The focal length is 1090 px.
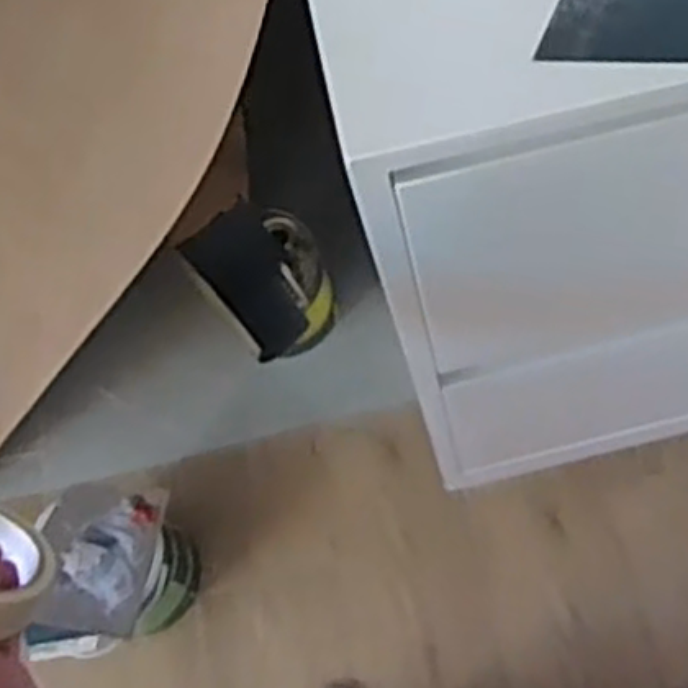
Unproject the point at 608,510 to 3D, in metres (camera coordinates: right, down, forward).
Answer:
(0.382, 0.237, 1.571)

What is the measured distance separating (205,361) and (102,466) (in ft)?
0.660

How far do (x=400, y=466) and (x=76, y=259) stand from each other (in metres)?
0.540

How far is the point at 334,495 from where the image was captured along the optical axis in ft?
5.230

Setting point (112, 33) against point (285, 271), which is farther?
point (285, 271)

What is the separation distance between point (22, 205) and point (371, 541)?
2.151ft

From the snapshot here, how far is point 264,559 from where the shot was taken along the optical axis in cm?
159.8

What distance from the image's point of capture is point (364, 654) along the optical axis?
1532 millimetres

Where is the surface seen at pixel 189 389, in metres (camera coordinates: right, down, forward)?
(-0.219, 0.060, 1.617)

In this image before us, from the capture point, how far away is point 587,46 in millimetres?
545

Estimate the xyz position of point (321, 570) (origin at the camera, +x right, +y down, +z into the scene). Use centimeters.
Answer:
(-2.6, 31.1, 157.6)

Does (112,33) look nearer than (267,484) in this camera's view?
Yes

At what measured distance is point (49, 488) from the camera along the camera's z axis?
5.209 ft

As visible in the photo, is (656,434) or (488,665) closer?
(656,434)

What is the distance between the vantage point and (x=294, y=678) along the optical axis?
1.539m

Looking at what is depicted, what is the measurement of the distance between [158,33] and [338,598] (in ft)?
2.621

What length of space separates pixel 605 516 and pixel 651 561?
0.086 meters

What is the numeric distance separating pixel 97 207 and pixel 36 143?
197mm

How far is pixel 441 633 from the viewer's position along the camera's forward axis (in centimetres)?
153.1

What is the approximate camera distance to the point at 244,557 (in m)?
1.604

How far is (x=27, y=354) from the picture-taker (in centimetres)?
141.7
